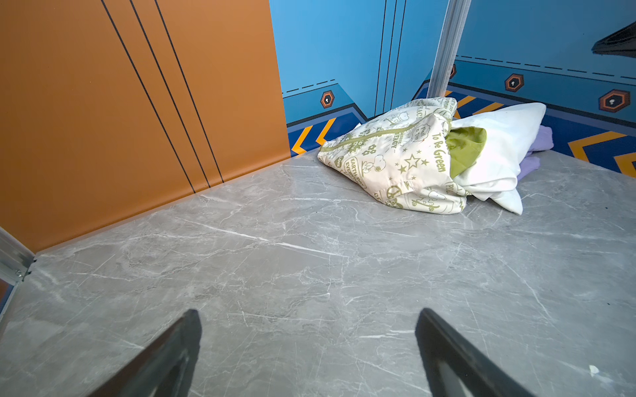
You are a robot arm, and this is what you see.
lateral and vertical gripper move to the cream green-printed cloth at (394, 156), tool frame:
right 16 centimeters; down 4 centimeters
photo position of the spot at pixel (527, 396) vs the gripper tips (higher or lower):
lower
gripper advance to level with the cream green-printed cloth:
35 centimeters
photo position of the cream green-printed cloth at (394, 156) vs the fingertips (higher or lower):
higher
